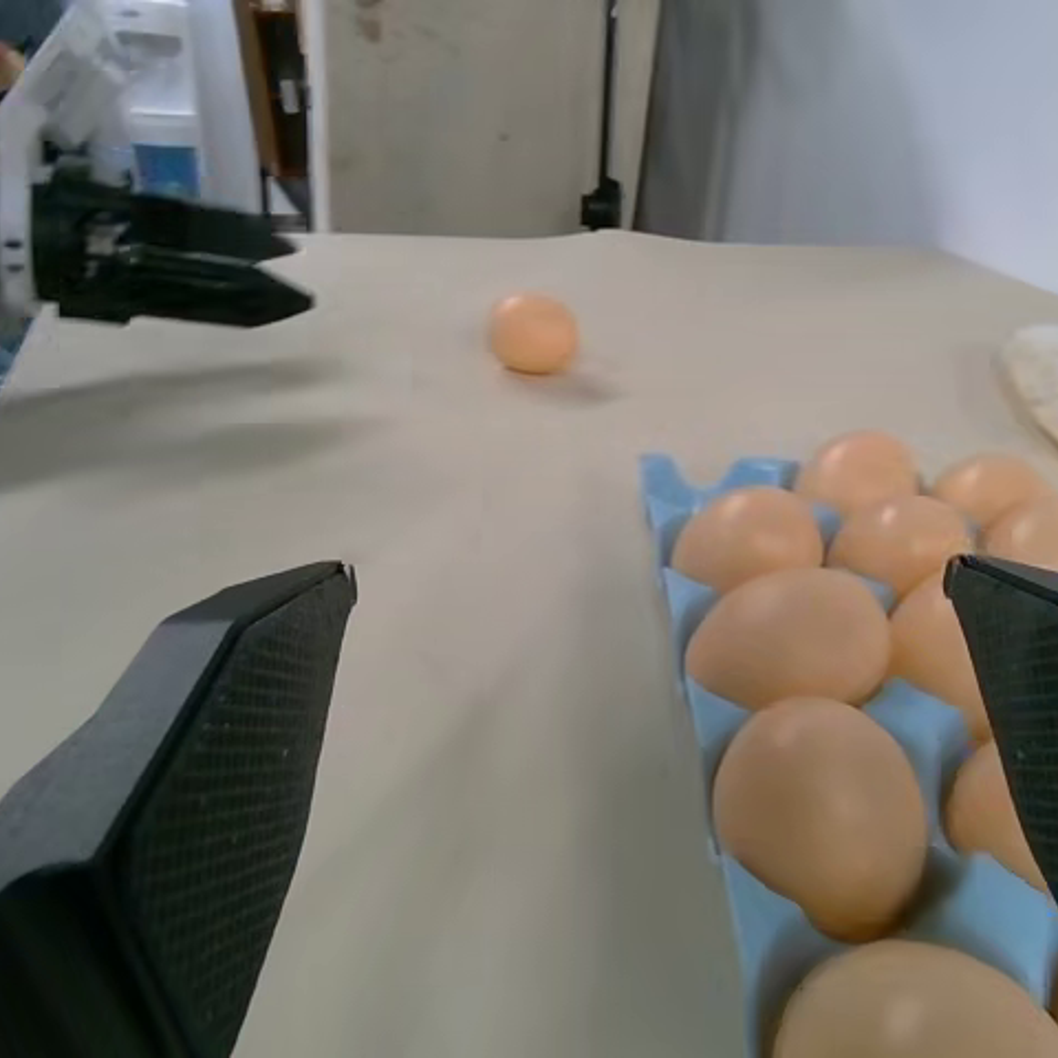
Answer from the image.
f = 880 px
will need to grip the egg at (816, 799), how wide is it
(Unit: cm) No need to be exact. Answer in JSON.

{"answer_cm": 4}

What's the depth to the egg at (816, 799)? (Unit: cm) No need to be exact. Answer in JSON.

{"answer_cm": 17}

